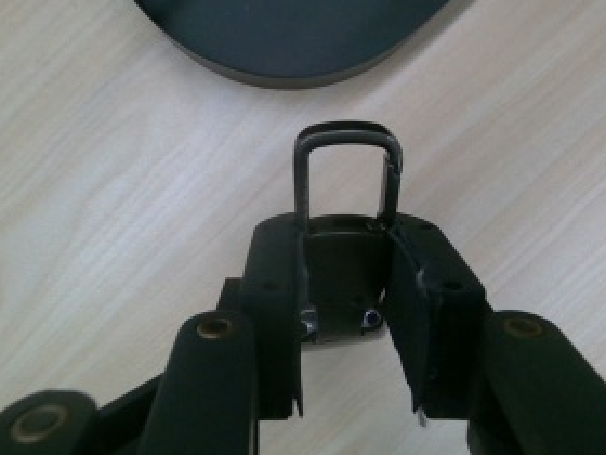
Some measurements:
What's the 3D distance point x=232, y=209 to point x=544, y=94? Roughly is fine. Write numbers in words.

six inches

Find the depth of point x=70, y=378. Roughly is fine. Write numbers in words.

nine inches

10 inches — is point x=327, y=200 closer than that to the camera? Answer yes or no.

yes

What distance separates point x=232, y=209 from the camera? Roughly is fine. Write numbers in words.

eight inches

